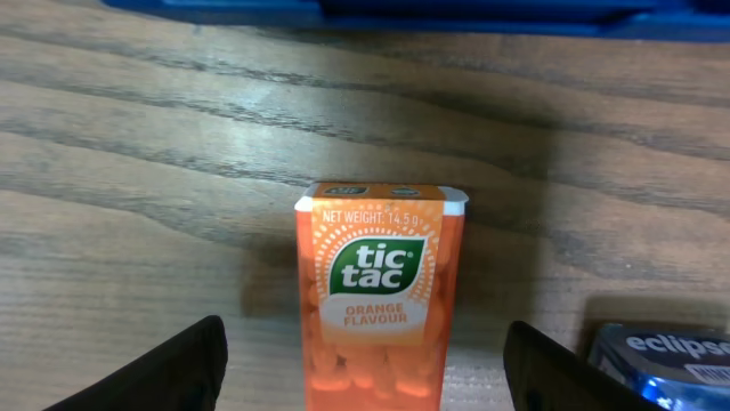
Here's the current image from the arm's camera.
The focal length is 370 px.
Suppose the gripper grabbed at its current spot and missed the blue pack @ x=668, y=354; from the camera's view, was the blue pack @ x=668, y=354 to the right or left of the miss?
right
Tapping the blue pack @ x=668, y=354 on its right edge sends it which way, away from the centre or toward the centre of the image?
toward the centre
